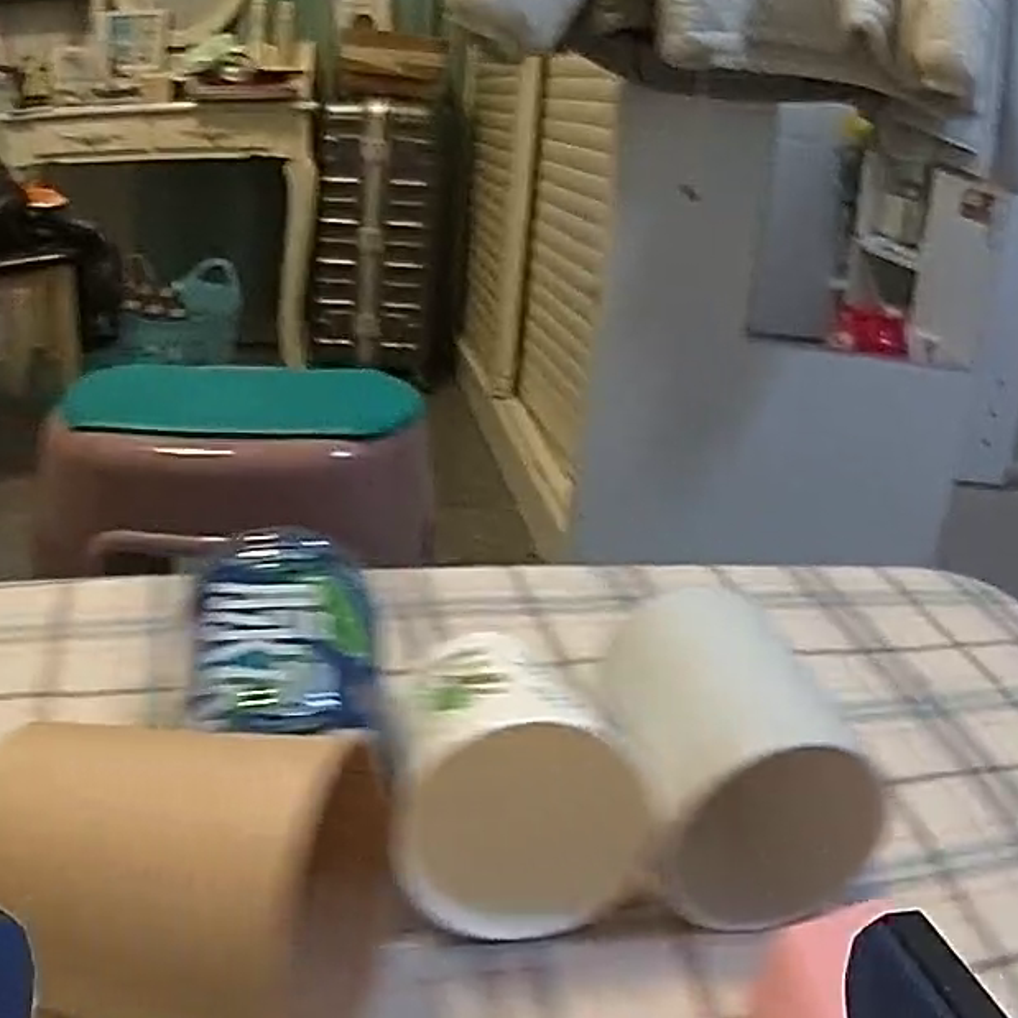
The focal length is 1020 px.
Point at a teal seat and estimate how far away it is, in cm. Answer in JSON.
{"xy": [235, 459], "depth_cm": 75.1}
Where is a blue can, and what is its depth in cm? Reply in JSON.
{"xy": [277, 648], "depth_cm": 28.5}
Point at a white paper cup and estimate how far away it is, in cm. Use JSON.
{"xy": [507, 813], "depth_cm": 26.6}
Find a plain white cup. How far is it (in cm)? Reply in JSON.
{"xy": [745, 780], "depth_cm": 25.7}
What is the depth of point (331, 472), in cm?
76.2
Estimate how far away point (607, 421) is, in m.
1.30
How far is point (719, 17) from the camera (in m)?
0.85
